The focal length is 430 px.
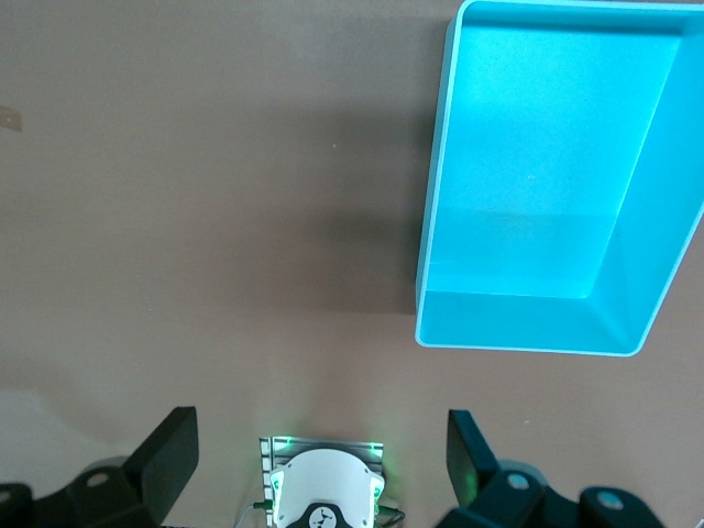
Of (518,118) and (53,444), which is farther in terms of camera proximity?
(53,444)

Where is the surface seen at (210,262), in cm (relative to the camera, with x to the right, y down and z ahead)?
(-17.8, -0.4, 52.4)

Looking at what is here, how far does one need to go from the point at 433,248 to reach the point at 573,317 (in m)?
0.183

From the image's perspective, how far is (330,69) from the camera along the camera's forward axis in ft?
1.375

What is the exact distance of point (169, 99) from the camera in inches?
17.20

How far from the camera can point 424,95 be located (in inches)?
16.80

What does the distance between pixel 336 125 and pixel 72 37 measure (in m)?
0.271

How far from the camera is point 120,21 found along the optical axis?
0.406m

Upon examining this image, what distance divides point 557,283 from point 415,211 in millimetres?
201

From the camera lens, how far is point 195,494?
2.427ft

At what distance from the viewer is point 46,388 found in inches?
24.94

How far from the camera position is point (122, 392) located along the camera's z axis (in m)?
0.631

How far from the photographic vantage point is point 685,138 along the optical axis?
1.283 ft

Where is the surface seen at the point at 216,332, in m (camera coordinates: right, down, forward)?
(-0.187, 0.090, 0.574)

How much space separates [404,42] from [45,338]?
0.602m

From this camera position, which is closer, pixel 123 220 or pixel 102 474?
pixel 102 474

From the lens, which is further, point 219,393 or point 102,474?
point 219,393

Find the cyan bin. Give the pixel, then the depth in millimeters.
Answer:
(433, 219), 397 millimeters
